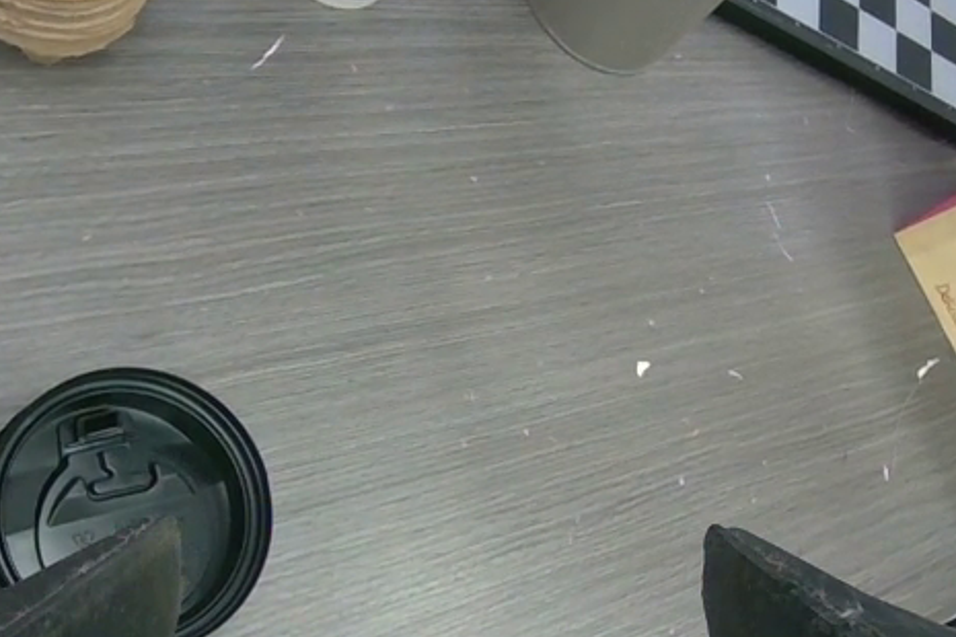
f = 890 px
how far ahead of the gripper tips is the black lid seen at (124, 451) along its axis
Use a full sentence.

The fingertips would draw level with the black lid seen at (124, 451) after a forward move of 10.0 centimetres.

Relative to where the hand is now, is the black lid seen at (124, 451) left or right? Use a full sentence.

In this image, the black lid seen at (124, 451) sits on the gripper's left.

